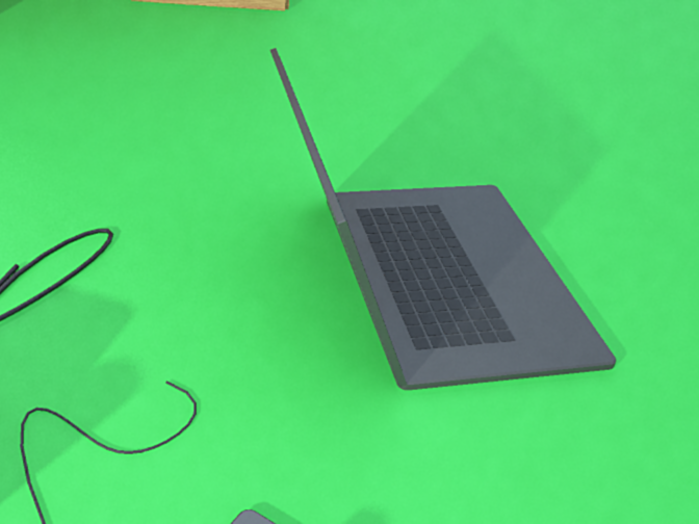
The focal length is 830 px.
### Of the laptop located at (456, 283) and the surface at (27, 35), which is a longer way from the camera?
the surface at (27, 35)

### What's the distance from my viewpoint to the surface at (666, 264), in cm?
around 105.7 cm

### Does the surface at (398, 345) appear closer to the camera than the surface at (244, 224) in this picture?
yes

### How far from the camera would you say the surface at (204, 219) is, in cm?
around 104.0 cm

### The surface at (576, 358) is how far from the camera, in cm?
around 88.2 cm

